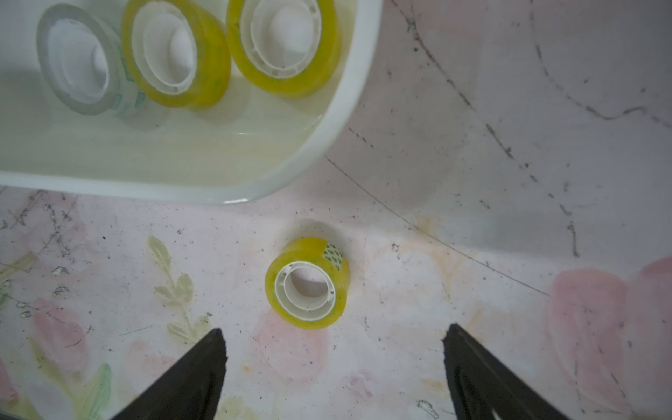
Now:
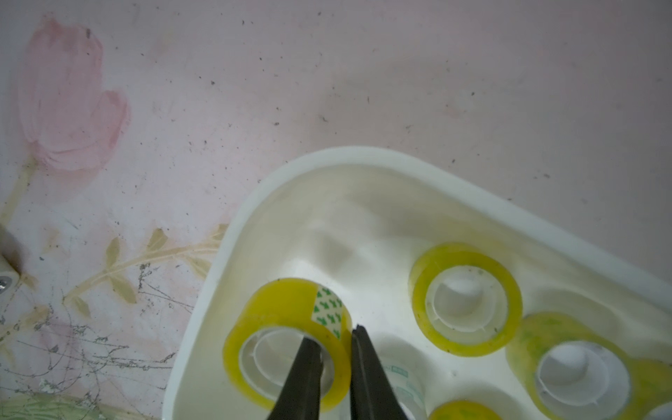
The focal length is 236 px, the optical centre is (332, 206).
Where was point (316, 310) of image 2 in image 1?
moved
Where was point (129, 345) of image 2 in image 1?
out of view
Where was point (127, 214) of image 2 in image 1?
out of view
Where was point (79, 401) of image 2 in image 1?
out of view
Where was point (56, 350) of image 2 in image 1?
out of view
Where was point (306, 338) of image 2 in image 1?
moved
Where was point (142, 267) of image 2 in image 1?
out of view
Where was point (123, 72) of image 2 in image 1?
out of view
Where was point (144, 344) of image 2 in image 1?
out of view
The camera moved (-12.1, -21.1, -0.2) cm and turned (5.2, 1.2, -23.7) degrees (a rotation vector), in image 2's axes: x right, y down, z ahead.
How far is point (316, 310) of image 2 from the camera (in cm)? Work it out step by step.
Same point in image 1: it moved, so can't triangulate
Depth by eye ≈ 7.6 cm
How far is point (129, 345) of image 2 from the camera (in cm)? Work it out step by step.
Same point in image 1: out of view, so can't triangulate
Depth by eye ≈ 19.1 cm
